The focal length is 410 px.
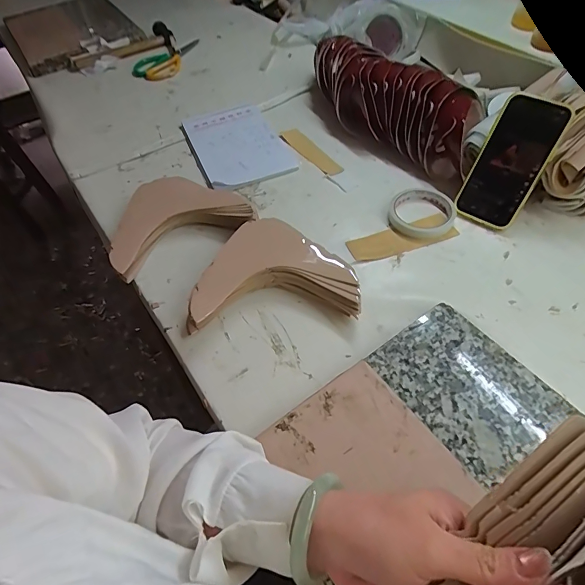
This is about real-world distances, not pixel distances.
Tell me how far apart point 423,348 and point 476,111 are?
38.9 cm

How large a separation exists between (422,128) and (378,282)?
26.2cm

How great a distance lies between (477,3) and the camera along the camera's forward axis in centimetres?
81.0

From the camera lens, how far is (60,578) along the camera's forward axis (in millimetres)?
191

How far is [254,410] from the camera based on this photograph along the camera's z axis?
429 millimetres

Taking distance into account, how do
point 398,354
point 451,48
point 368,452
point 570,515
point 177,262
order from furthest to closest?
point 451,48 → point 177,262 → point 398,354 → point 368,452 → point 570,515

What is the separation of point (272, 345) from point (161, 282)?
0.609 feet

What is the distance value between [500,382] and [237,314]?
0.302 metres

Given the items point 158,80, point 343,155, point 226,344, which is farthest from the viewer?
point 158,80

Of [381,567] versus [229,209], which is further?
[229,209]

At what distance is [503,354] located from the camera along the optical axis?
43.2cm

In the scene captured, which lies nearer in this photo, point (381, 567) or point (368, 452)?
point (381, 567)

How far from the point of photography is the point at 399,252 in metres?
0.551

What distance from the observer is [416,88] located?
0.612 m

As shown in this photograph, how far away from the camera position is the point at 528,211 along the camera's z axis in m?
0.581

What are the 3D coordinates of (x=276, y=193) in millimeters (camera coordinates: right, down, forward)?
(-25, -156, 638)

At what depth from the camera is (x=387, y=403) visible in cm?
40.4

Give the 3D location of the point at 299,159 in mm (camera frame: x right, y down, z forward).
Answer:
(12, -220, 671)

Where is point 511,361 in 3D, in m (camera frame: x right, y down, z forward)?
(0.227, 0.071, 0.427)

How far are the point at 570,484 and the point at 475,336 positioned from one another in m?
0.237

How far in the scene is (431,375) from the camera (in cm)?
42.2

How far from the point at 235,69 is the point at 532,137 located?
2.240 ft

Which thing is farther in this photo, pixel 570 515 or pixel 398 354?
pixel 398 354
